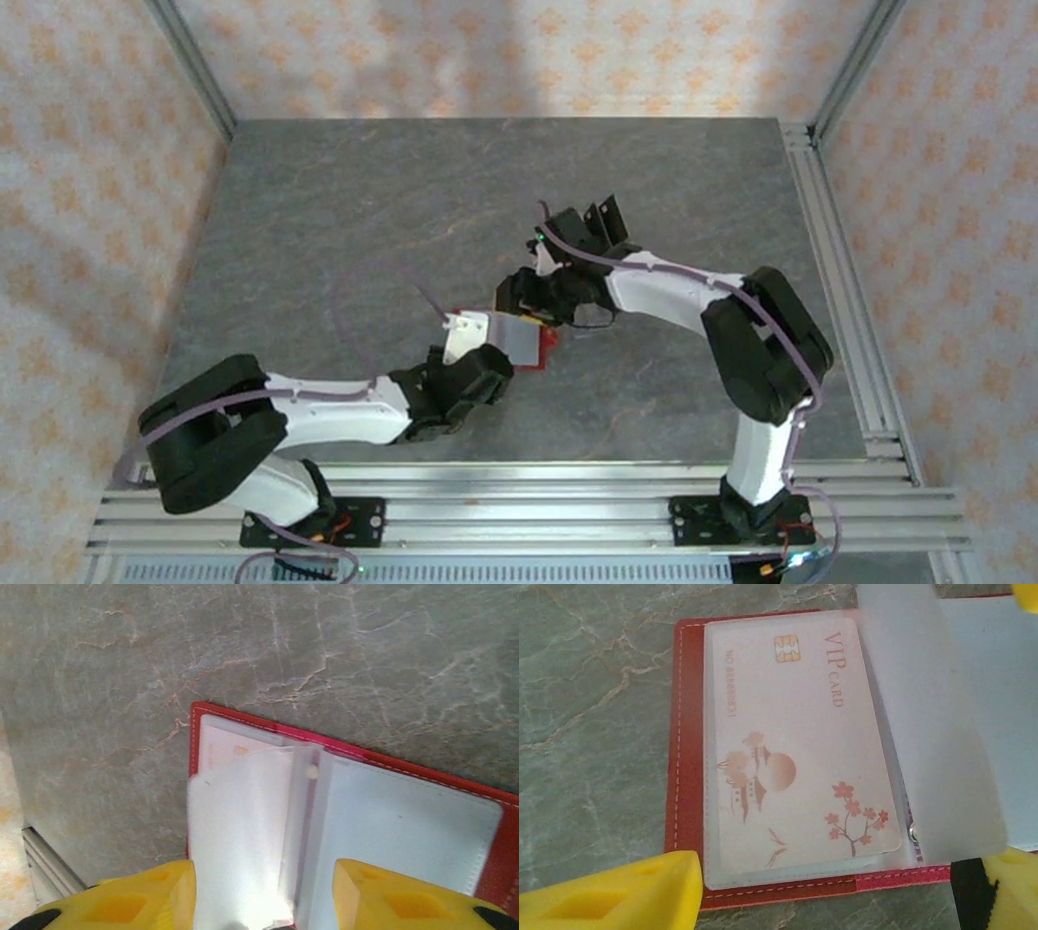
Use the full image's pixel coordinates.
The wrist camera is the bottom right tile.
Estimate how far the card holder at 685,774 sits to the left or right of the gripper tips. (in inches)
1.8 inches to the left.
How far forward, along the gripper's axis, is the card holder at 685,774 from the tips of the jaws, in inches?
~1.5 inches.
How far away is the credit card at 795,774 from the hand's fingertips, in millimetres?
~37 millimetres.
